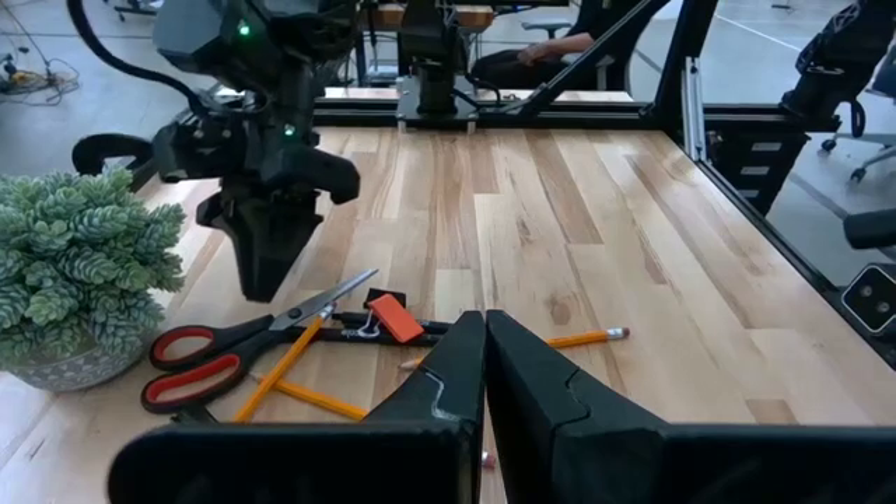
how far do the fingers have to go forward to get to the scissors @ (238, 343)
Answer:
20.4 centimetres.
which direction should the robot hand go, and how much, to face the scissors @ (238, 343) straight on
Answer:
Left by 17.3 centimetres, then down by 12.6 centimetres.
